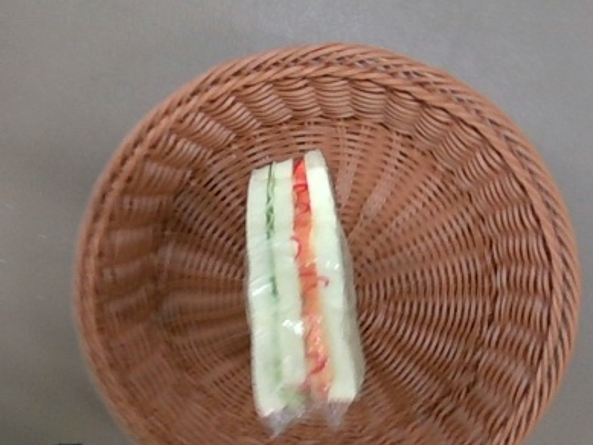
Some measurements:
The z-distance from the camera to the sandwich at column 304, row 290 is 12 in.
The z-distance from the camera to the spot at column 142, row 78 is 15 in.
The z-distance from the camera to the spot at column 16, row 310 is 16 in.
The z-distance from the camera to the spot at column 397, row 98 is 13 in.
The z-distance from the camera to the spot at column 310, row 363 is 11 in.
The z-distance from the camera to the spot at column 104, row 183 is 13 in.
